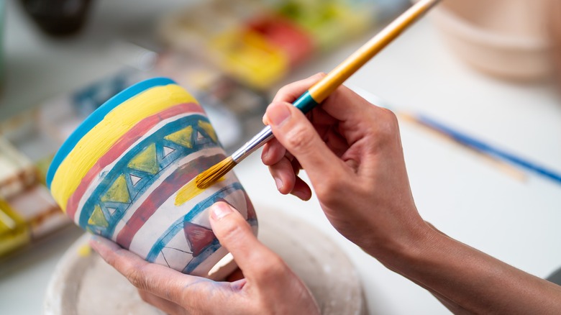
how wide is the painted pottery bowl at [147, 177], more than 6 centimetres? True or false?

True.

